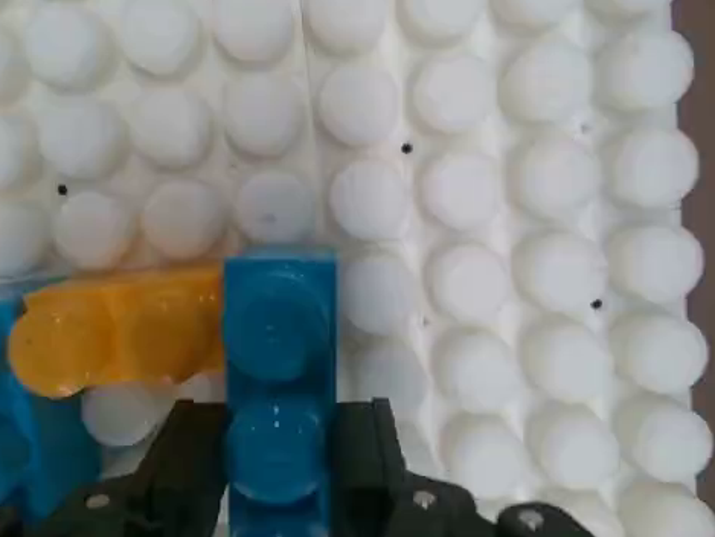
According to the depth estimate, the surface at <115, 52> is 0.193 m from the camera.
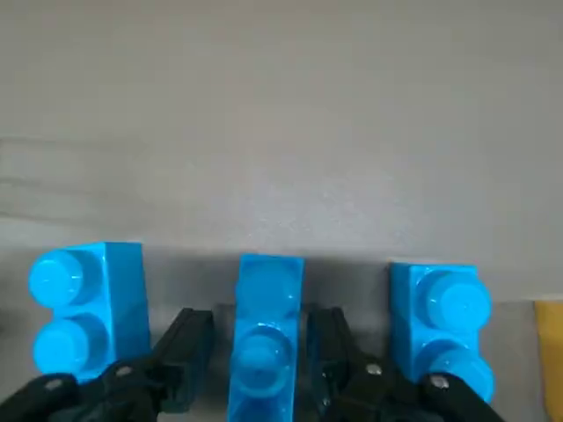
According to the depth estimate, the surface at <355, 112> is 0.208 m from the camera.
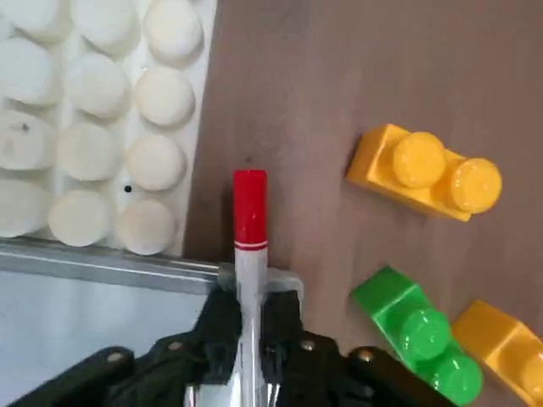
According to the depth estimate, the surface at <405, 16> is 0.198 m from the camera.
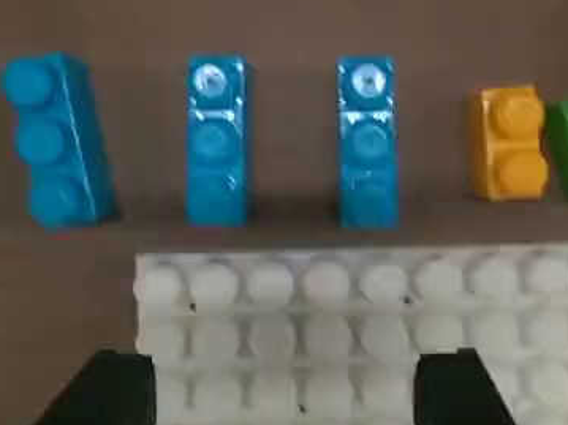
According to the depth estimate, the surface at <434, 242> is 0.377 m from the camera.
